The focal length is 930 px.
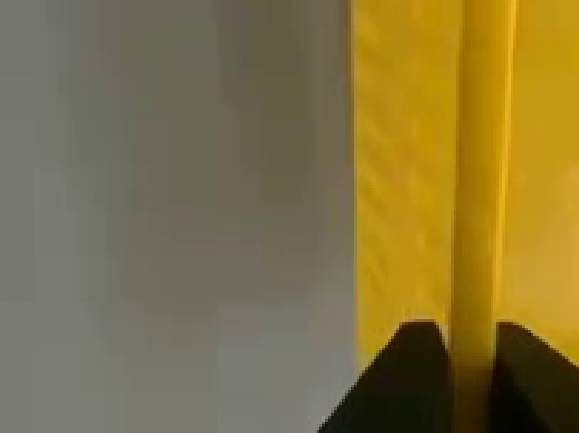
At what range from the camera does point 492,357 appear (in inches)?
3.70

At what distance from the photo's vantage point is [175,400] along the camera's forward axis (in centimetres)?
25.0

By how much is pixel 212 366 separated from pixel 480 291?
0.17 meters

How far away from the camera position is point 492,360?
0.308 ft

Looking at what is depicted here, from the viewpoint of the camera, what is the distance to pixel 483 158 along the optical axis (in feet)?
0.29

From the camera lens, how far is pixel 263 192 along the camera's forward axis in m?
0.26

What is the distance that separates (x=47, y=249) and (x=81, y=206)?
1.3cm

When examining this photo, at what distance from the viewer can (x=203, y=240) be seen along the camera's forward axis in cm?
25.0

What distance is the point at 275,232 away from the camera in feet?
0.85

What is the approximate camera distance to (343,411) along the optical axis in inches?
3.24

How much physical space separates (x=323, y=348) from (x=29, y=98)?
0.345ft

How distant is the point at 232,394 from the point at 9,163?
0.277 feet

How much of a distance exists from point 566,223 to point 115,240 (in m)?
0.12

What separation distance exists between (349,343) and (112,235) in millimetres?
77

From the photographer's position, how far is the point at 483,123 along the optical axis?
0.291 feet

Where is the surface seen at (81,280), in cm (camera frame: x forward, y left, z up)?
(23.5, 5.0, -1.6)

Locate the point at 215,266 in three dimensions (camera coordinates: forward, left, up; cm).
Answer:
(25.2, 1.9, -1.3)

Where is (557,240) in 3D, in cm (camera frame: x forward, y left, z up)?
(24.3, -7.2, -0.6)
